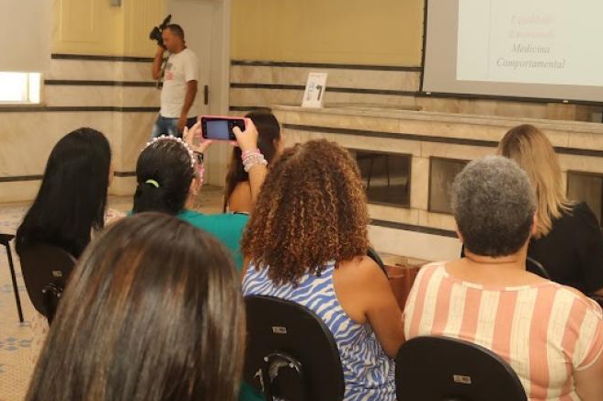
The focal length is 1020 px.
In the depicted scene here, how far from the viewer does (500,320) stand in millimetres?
2252

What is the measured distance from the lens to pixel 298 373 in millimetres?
2505

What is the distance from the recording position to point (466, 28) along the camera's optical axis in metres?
7.84

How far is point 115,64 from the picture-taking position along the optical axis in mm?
10232

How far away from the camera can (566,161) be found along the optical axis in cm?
654

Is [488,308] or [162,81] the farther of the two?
[162,81]

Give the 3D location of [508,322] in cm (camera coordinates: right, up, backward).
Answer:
(46, -27, -224)

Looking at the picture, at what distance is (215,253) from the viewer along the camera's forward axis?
1.27m

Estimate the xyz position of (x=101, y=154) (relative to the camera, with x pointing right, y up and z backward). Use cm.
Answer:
(-72, 17, -379)

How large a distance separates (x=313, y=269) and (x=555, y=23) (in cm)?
515

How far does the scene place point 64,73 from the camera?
392 inches

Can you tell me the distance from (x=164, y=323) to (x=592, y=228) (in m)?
2.58

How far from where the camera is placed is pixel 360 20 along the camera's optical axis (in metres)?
10.3

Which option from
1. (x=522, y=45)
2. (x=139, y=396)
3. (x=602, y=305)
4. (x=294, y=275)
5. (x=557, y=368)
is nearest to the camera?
(x=139, y=396)

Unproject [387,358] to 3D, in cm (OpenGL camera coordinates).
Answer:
(23, -42, -270)

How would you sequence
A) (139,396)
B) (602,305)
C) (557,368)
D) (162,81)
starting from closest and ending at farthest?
(139,396) → (557,368) → (602,305) → (162,81)

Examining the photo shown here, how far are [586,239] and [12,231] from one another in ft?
18.3

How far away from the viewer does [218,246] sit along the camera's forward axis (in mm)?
1298

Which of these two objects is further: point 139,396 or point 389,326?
point 389,326

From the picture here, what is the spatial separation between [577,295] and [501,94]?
5.56m

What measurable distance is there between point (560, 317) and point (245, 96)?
30.6ft

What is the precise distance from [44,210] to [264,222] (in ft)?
4.11

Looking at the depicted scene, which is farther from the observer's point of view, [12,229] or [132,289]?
[12,229]
